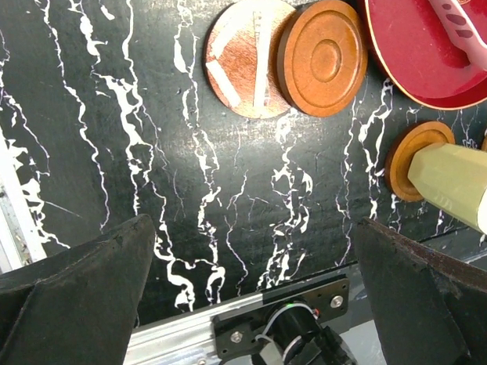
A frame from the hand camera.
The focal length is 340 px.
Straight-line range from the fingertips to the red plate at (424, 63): 35.2 centimeters.
